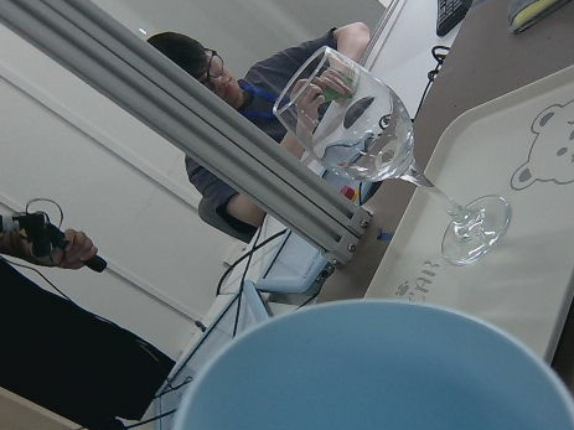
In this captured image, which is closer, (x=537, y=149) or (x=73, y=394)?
(x=537, y=149)

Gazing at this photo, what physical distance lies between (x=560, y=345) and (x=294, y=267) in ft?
2.086

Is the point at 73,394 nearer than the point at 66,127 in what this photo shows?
Yes

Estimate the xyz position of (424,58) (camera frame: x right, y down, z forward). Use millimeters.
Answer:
(273, -310, 1141)

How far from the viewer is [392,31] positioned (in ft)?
4.780

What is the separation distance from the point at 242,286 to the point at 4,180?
5.112 ft

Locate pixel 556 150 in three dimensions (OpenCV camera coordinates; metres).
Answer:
(0.216, -0.052, 0.452)

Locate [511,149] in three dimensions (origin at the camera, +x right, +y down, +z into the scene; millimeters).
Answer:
(201, -59, 507)

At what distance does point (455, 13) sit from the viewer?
1.068 m

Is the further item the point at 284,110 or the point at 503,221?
the point at 503,221

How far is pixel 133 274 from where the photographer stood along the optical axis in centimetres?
241.7

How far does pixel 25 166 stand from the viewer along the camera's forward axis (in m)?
2.303

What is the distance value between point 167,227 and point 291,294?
166.4 centimetres

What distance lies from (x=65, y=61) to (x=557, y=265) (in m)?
0.444

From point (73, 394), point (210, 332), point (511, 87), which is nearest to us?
point (511, 87)

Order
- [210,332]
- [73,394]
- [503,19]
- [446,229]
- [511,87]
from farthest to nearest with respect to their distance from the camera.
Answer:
1. [73,394]
2. [210,332]
3. [503,19]
4. [511,87]
5. [446,229]

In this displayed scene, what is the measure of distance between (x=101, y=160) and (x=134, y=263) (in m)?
0.442

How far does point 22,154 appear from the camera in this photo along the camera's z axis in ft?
7.565

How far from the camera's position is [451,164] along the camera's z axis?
57.7 cm

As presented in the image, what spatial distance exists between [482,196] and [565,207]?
0.318 feet

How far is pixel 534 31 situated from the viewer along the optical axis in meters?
0.610

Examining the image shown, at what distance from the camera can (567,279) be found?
0.345 meters

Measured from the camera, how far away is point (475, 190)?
51.4 centimetres
